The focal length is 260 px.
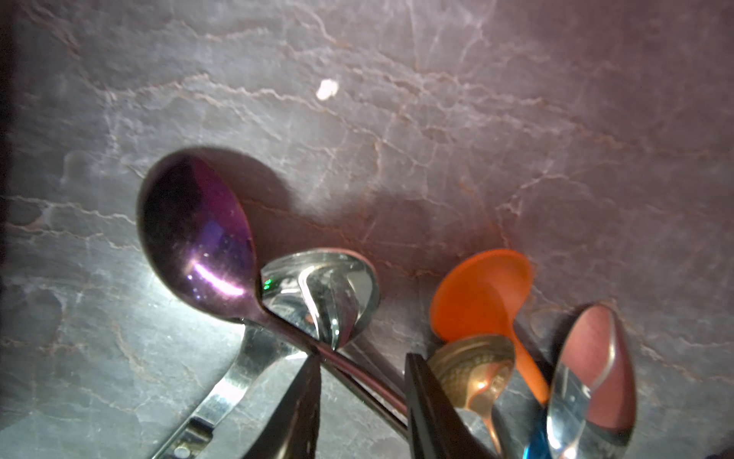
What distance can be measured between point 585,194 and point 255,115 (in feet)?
0.417

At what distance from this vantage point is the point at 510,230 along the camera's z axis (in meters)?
0.103

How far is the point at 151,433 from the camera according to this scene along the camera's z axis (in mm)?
116

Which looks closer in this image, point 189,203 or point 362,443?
point 189,203

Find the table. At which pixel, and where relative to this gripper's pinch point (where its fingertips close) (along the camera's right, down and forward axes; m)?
(436, 99), offset (0.025, -0.092, -0.005)

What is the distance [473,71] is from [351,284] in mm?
82

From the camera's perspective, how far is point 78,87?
8.3 centimetres

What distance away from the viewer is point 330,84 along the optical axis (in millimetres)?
87

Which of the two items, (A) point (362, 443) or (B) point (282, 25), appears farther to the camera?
(A) point (362, 443)

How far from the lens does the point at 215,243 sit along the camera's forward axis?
85 millimetres

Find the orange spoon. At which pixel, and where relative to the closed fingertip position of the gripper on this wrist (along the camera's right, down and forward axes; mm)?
(481, 290), offset (46, -27, 5)

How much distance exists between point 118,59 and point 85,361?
110 mm

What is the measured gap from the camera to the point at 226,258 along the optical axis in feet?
0.281

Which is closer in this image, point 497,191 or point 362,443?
point 497,191

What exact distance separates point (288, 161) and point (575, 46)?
0.347 feet

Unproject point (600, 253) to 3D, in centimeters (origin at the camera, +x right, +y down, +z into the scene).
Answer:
(9.9, 1.1, 10.7)

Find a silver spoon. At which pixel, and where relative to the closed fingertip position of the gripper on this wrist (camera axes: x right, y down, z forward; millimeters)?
(318,290), offset (-17, -28, 0)

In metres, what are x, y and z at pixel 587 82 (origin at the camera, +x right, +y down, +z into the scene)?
(0.080, -0.047, 0.091)

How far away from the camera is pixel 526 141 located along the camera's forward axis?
0.095 m

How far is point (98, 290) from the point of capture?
0.099 metres

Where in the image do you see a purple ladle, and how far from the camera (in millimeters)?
[194,234], 84 millimeters
